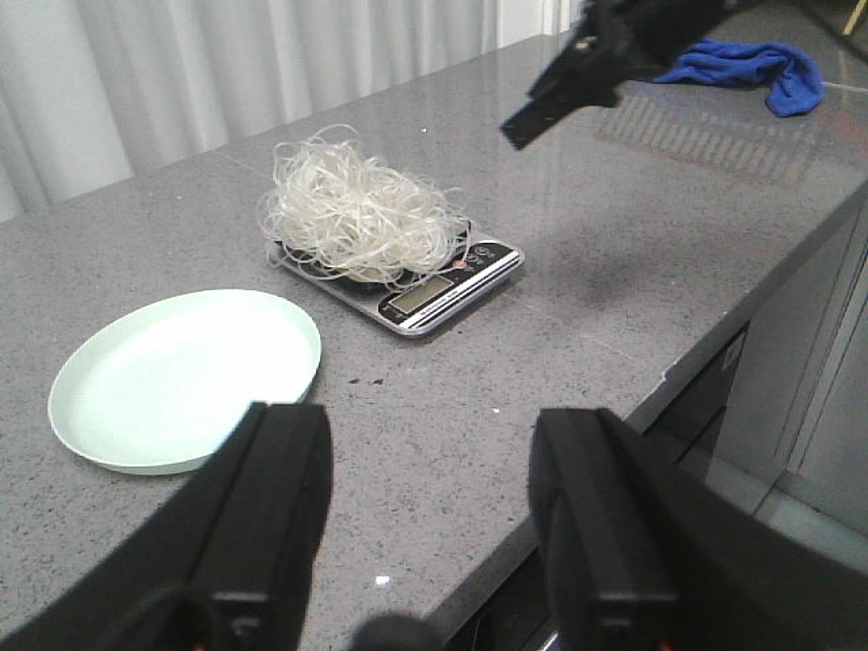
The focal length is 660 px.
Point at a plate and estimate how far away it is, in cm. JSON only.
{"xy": [160, 385], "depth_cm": 48.1}
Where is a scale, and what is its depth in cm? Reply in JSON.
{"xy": [411, 312], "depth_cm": 50.7}
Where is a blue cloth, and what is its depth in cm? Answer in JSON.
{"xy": [779, 67], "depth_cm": 91.5}
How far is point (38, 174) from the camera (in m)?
0.749
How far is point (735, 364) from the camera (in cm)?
68.9
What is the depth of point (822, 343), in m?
1.175
